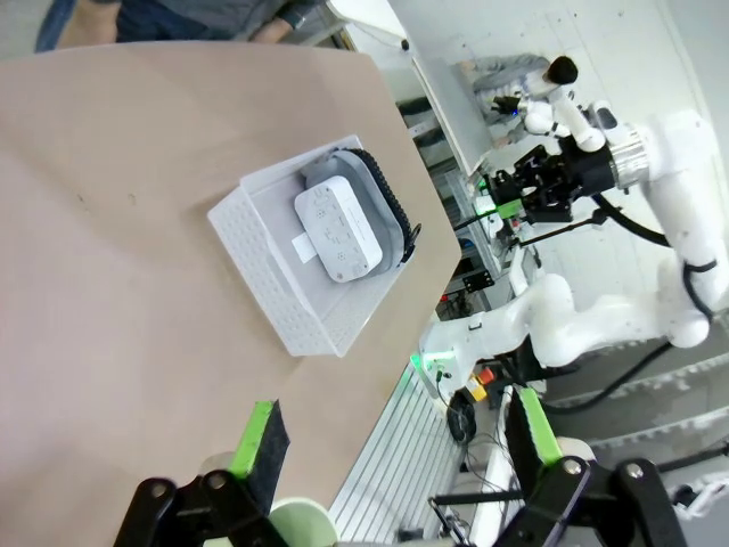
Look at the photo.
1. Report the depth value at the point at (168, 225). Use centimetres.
37.8
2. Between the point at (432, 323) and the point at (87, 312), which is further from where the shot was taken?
point at (432, 323)
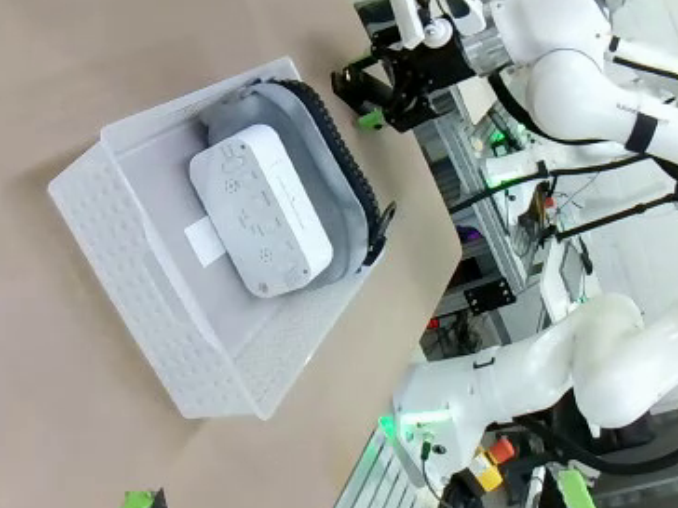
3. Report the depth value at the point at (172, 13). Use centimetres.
61.9
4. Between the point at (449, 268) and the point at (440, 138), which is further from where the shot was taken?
point at (440, 138)
